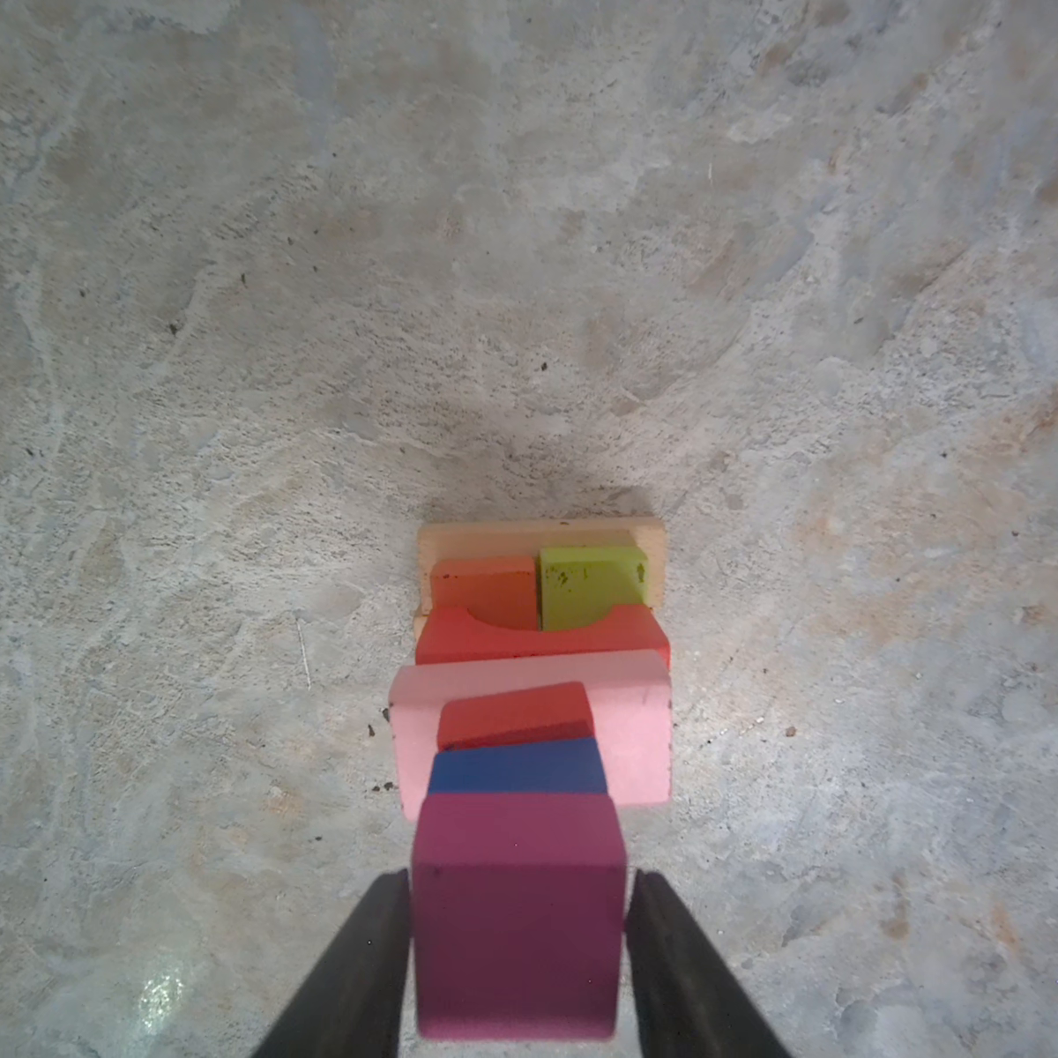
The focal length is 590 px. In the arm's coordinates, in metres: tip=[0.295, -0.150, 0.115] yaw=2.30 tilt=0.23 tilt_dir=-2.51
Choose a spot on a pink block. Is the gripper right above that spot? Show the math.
Pink block: at (517, 861)
Where the gripper would land: (520, 904)
Offset right in the picture ~ -0.002 m
Offset up in the picture ~ 0.018 m
Picture right, in the arm's axes = (cos(yaw), sin(yaw)) = (cos(2.30), sin(2.30)) = (-0.666, 0.746)
Picture up, in the arm's axes = (-sin(yaw), cos(yaw)) = (-0.746, -0.666)
Move = offset right * picture right + offset up * picture up = -0.002 * (-0.666, 0.746) + 0.018 * (-0.746, -0.666) = (-0.012, -0.013) m
Goal = tip + move = (0.295, -0.150) + (-0.012, -0.013) = (0.283, -0.163) m
Length of the move = sqrt((-0.012)**2 + (-0.013)**2) = 0.018 m
Lined up (within 0.02 m)? 0.018 < 0.02, so yes
